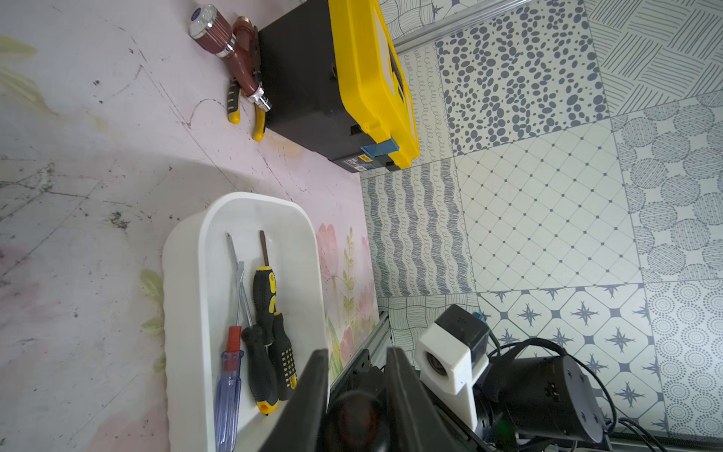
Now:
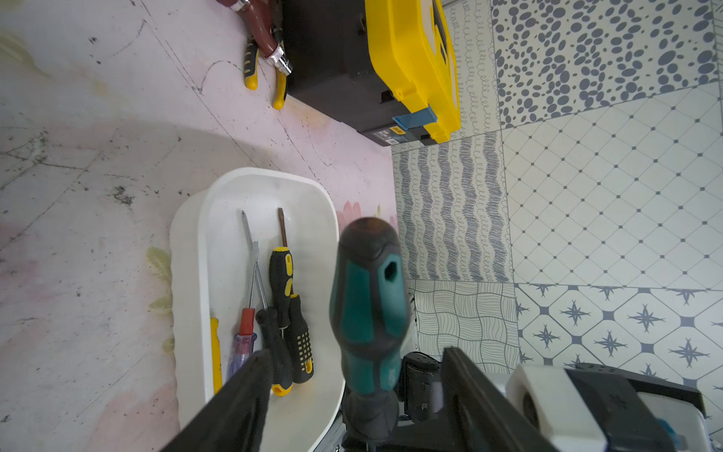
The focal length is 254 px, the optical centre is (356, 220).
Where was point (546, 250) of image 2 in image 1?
[500, 260]
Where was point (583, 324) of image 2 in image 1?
[536, 324]
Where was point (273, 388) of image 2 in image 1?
[260, 405]
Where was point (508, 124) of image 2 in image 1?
[460, 152]
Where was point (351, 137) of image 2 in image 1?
[323, 165]
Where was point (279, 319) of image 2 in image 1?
[264, 336]
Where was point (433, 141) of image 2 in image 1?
[397, 167]
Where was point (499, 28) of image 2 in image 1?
[446, 73]
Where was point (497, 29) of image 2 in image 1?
[443, 73]
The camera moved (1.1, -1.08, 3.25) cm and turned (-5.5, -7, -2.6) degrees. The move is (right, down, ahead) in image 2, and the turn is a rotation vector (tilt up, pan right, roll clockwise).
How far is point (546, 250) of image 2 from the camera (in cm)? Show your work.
Same point in image 1: (500, 260)
Lens distortion: small
Corrected for the turn = (500, 260) rotated by (5.5, 7, 2.6) degrees = (541, 245)
Parallax in x = 541 - 546 = -5 px, too small to triangulate
Depth: about 59.8 cm
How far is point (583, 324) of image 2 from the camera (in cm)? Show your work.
Same point in image 1: (536, 324)
Lens distortion: small
Corrected for the turn = (536, 324) rotated by (5.5, 7, 2.6) degrees = (574, 314)
Parallax in y = 314 - 324 = -10 px
Pixels from centre = 314 - 220 = 94 px
Depth = (focal length * move down - pixels from centre * move ahead) / parallax = (254 * (-1.08) - 94 * 3.25) / (-10) = (-274.32 - 305.5) / (-10) = -579.82 / (-10) = 58.0 cm
